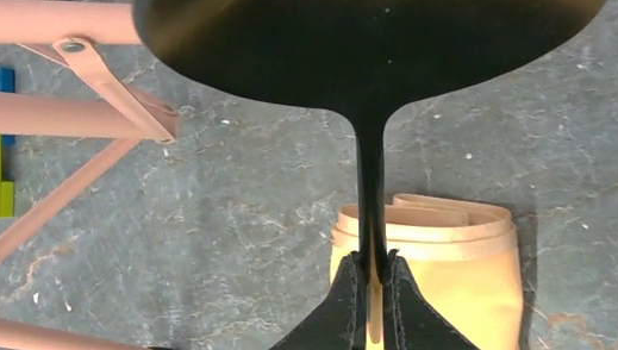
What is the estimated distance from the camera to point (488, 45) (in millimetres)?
104

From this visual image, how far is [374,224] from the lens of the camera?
0.430 feet

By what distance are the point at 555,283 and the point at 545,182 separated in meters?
0.047

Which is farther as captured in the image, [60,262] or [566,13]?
[60,262]

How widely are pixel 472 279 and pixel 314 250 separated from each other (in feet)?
0.350

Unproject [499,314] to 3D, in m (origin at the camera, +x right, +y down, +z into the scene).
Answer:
(0.087, 0.064, 0.223)

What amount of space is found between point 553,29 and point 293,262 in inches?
9.22

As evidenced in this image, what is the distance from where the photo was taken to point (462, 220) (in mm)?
231

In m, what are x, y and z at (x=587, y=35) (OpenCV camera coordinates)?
(0.121, -0.061, 0.213)

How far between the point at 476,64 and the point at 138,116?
0.196m

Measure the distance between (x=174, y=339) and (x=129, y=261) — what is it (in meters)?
0.069

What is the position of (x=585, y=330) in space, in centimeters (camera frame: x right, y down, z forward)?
(12.5, 7.0, 21.4)

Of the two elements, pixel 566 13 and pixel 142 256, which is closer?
pixel 566 13

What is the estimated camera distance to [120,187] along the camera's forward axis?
403mm

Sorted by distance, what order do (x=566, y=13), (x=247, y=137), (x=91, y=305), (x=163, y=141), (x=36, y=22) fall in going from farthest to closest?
(x=91, y=305) → (x=163, y=141) → (x=247, y=137) → (x=36, y=22) → (x=566, y=13)

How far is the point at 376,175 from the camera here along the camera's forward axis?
0.128 meters

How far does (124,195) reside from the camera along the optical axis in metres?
0.401

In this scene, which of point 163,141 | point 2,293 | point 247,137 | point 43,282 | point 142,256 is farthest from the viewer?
point 2,293

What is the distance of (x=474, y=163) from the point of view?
0.798 feet

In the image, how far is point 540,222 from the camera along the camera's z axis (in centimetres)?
22.5

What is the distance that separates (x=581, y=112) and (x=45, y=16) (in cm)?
20.5

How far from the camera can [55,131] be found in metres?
0.274

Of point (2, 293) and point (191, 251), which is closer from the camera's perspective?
point (191, 251)
